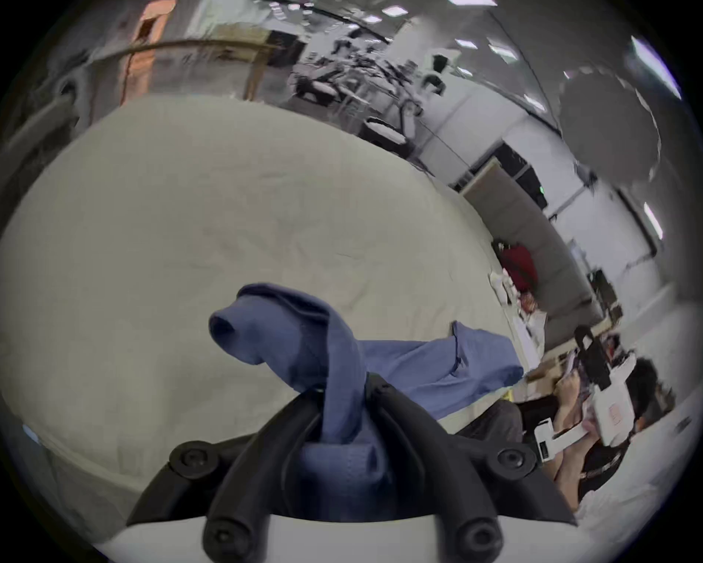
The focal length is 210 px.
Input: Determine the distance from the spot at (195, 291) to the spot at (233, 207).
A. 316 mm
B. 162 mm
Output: B
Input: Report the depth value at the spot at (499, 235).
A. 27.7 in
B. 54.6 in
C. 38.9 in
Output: C
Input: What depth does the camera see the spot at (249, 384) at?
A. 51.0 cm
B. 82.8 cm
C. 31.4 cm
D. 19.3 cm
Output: D
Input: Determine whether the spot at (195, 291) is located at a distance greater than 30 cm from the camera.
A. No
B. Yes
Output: A
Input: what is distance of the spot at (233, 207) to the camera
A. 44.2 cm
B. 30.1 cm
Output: B
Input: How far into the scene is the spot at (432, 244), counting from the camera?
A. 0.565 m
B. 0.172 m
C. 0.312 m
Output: A
